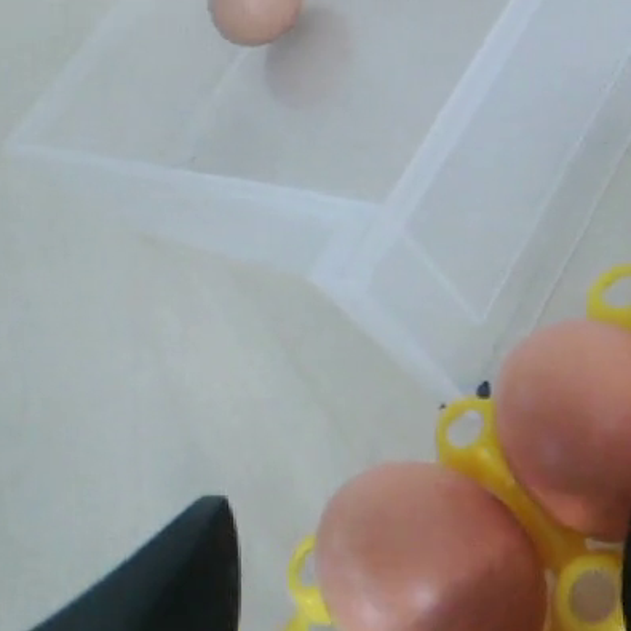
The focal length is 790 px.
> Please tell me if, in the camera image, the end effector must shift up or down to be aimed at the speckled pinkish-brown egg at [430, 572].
Down
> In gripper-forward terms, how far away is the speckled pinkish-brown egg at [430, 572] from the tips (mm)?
About 23mm
